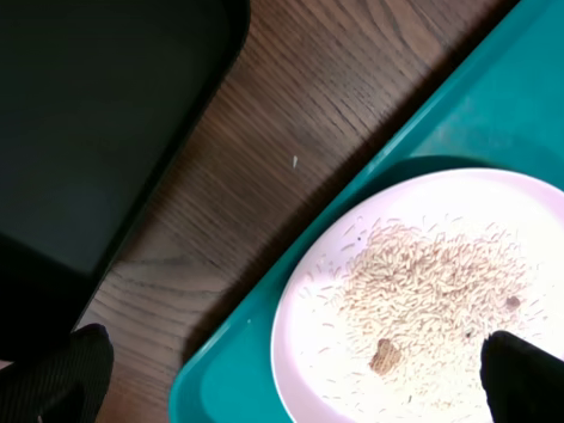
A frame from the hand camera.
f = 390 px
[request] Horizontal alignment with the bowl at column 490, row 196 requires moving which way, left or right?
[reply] right
